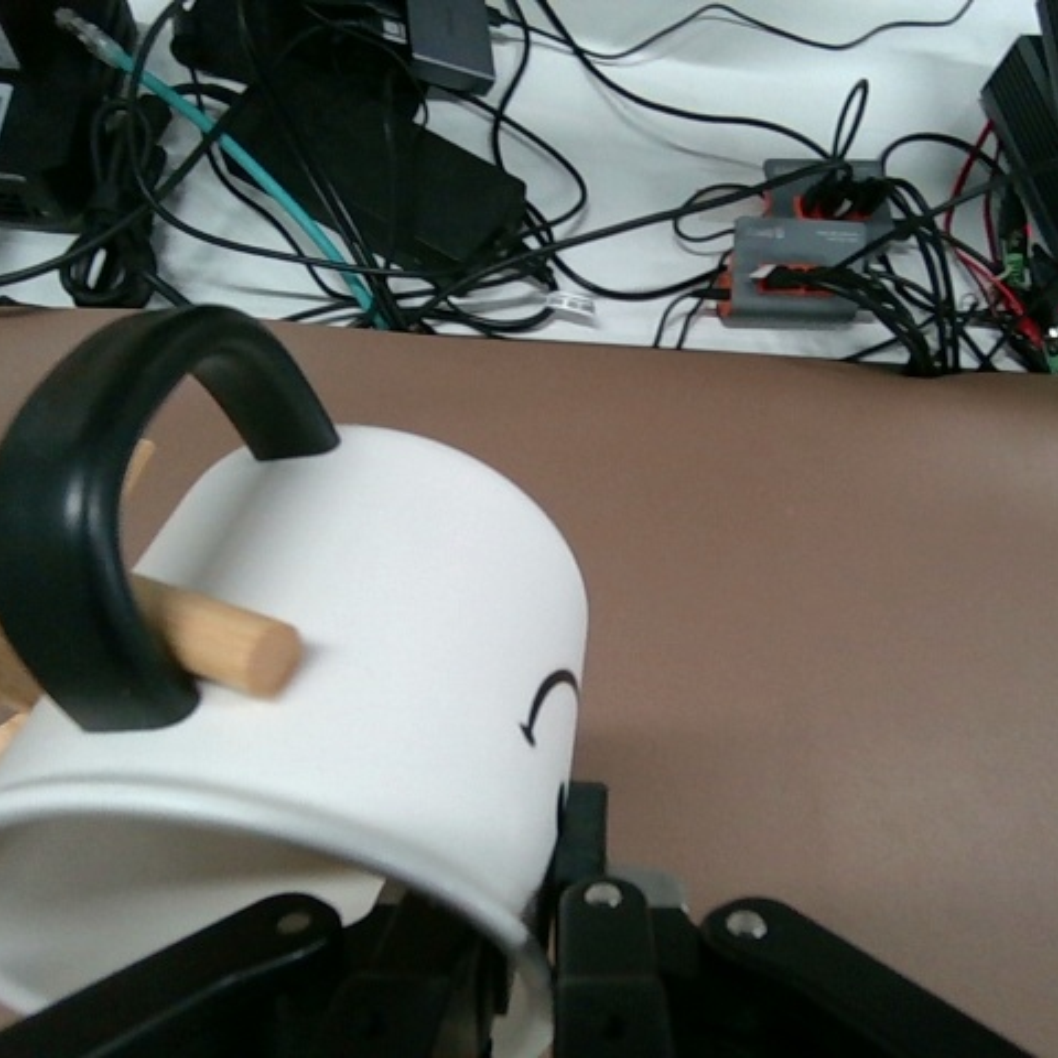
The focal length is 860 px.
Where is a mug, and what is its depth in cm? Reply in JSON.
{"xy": [157, 799], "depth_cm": 10.3}
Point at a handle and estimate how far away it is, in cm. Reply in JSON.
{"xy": [49, 512], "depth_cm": 9.2}
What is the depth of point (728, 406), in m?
0.543
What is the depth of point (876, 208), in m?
0.586
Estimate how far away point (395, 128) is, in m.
0.534
